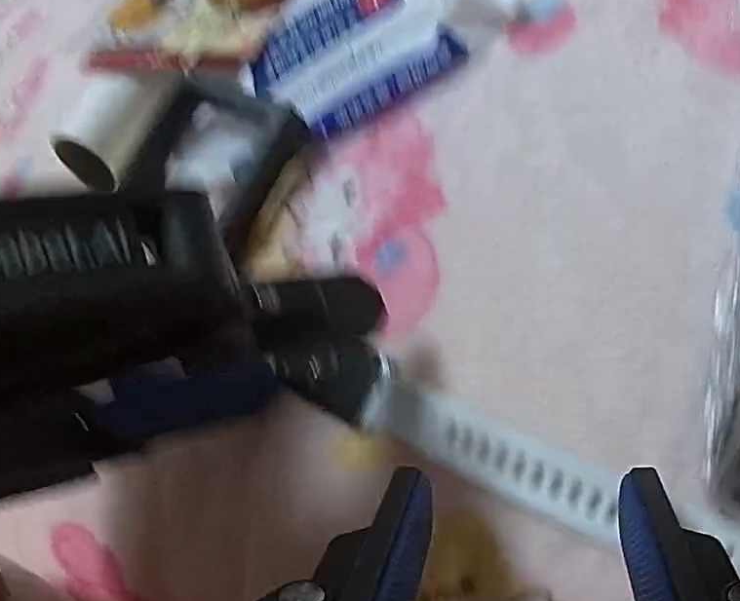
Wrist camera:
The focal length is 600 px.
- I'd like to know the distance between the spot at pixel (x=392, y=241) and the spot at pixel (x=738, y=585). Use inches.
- 5.7 inches
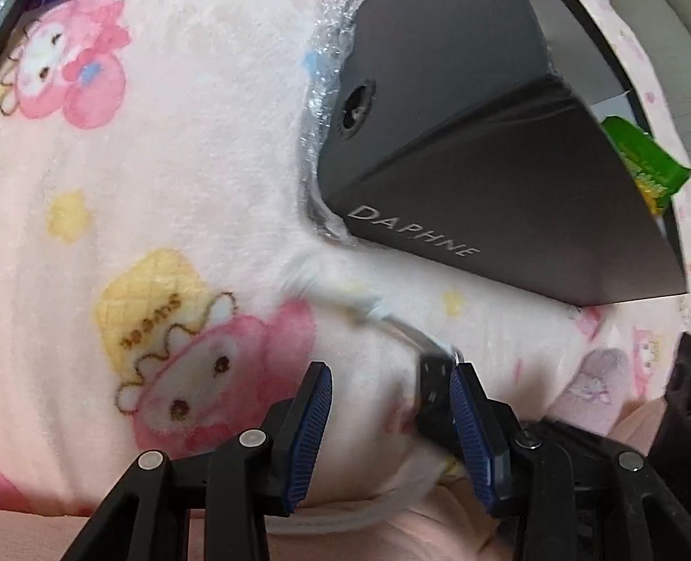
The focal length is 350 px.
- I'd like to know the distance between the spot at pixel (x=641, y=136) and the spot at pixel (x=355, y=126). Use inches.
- 10.9 inches
